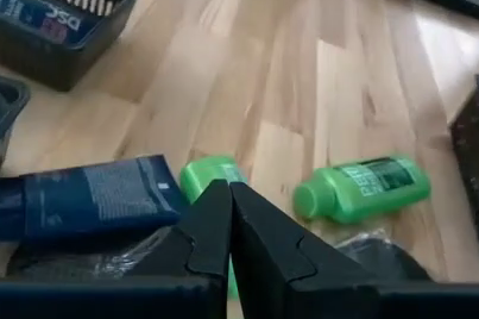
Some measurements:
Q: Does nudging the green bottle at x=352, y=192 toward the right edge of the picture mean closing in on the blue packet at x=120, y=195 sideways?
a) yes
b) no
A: b
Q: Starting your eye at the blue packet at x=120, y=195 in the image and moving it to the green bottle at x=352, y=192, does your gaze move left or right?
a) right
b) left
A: a
